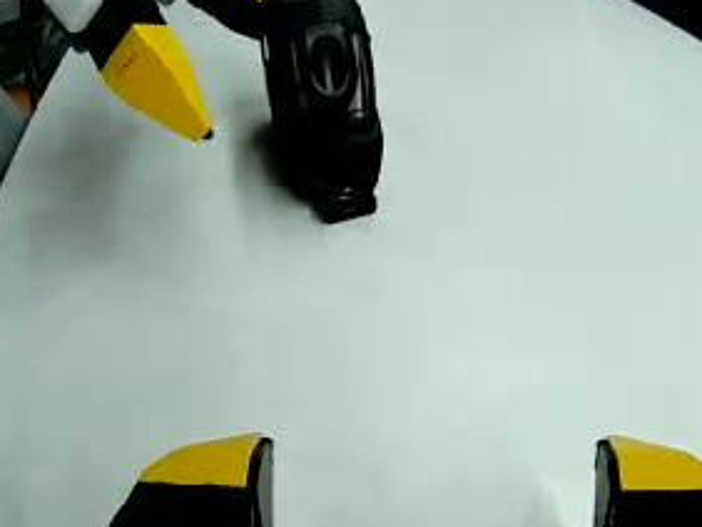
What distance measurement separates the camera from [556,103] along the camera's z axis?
11.61 inches

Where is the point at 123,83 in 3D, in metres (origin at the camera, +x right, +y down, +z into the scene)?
(-0.081, -0.059, 0.164)

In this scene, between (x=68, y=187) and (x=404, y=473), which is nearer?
(x=404, y=473)

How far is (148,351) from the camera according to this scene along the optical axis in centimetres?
19.3

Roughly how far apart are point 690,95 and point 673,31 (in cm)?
13.1

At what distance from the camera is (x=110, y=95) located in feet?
1.095

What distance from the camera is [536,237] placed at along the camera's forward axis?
0.221 m

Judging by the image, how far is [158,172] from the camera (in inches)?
10.54

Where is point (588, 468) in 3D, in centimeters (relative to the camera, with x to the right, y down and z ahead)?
(7.4, 7.0, 15.1)

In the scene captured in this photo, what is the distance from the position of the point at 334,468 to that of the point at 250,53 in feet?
0.987

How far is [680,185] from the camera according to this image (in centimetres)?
23.9

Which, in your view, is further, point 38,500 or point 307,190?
point 307,190

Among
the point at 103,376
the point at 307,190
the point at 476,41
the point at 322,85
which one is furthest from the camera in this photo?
the point at 476,41

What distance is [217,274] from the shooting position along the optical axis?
0.218 meters

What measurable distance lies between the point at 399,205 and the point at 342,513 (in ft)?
0.459

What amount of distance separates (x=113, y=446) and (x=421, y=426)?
10.8 cm

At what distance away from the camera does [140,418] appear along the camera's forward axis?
0.174 metres

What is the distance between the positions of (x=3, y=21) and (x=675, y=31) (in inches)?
45.59

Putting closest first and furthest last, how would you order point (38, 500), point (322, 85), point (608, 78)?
point (38, 500), point (322, 85), point (608, 78)

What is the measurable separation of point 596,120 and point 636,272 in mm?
121

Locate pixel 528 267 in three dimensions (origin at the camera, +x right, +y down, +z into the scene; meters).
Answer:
(0.073, 0.003, 0.211)

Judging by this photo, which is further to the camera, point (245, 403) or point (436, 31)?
point (436, 31)

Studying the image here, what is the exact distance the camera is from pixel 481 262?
0.214 meters
